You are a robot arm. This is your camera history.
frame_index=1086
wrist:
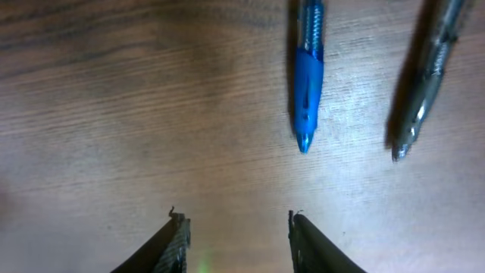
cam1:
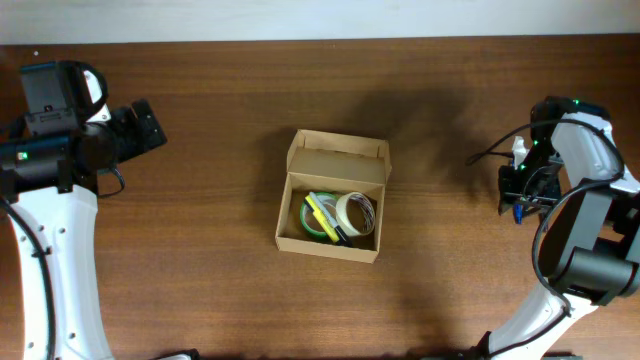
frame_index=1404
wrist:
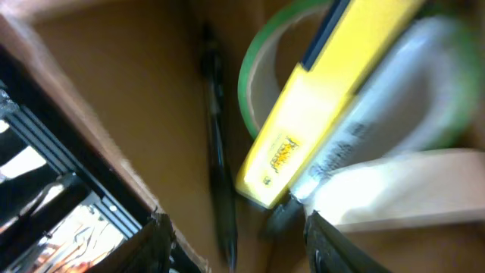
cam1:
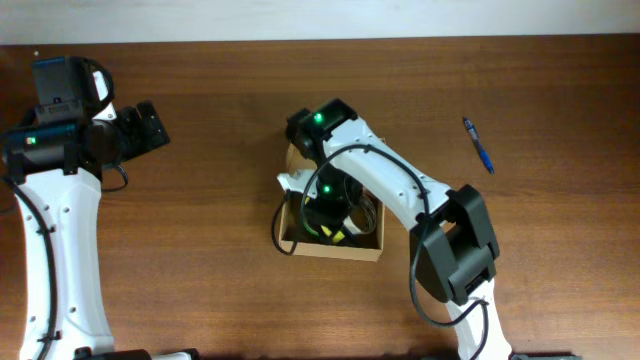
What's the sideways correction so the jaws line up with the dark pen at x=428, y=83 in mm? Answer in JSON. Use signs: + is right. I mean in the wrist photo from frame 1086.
{"right_mm": 80}
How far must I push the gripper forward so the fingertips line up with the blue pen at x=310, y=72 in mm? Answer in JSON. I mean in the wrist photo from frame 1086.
{"result_mm": 29}
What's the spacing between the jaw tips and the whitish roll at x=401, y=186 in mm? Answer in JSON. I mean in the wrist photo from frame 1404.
{"result_mm": 68}
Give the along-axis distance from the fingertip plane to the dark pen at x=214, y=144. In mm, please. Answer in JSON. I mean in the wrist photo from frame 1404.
{"result_mm": 52}
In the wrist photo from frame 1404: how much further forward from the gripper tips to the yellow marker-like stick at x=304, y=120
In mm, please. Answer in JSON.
{"result_mm": 23}
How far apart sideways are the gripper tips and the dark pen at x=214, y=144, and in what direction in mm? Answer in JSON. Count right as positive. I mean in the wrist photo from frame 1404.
{"right_mm": -14}
